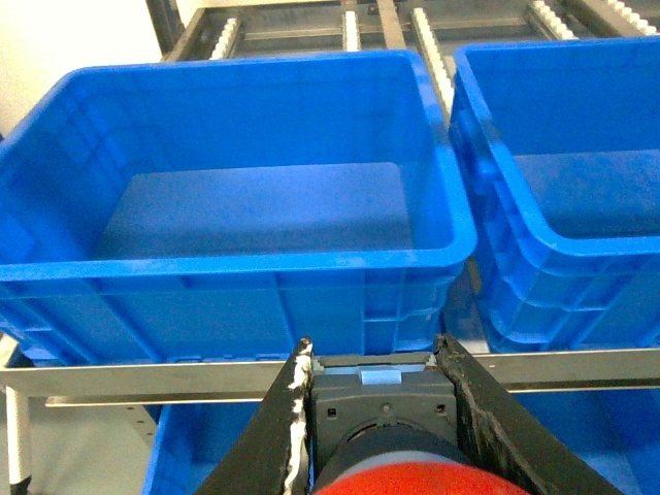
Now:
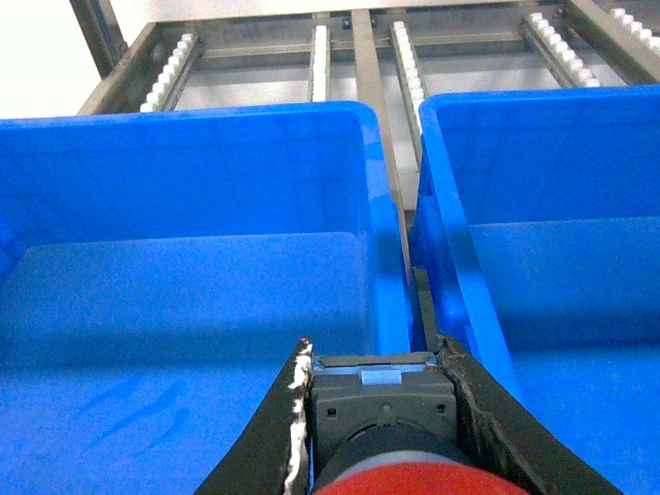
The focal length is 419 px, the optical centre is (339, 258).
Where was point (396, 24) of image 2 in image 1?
[416, 10]
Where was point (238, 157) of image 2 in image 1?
[313, 94]
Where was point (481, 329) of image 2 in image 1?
[505, 171]
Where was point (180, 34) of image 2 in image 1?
[226, 19]
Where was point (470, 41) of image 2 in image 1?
[481, 26]
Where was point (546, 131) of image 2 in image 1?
[547, 74]
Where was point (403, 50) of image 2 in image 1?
[424, 31]
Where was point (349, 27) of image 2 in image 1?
[374, 13]
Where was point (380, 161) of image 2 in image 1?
[427, 87]
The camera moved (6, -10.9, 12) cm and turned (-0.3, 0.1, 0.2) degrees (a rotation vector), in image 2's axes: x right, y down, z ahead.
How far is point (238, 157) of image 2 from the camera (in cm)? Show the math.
In image 1: (313, 94)
Lens distortion: small
With the camera's turn undone = (313, 94) rotated by (0.3, -0.1, -0.2) degrees = (312, 92)
Shift in x = 312 - 238 = 74 px
Pixels from centre = 312 - 339 = -27 px
Depth = (focal length * move right - pixels from centre * move ahead) / shift = (419 * 6 - (-27) * 12) / 74 = (2514 - (-324)) / 74 = 2838 / 74 = 38.4 cm
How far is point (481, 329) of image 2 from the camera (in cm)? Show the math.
In image 1: (505, 171)
Lens distortion: small
With the camera's turn undone = (505, 171) rotated by (0.3, -0.1, -0.2) degrees = (504, 168)
Shift in y = 168 - 329 = -161 px
Pixels from centre = 168 - 258 = -90 px
Depth = (focal length * move down - pixels from centre * move ahead) / shift = (419 * (-10.9) - (-90) * 12) / (-161) = (-4567.1 - (-1080)) / (-161) = -3487.1 / (-161) = 21.7 cm
